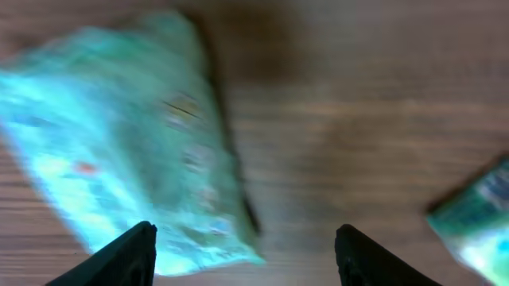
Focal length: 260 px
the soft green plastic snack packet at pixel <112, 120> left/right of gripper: Left.
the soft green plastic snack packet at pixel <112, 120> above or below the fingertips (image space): Above.
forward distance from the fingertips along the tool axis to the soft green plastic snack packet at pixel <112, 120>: 11 mm.
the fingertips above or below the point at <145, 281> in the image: Above.
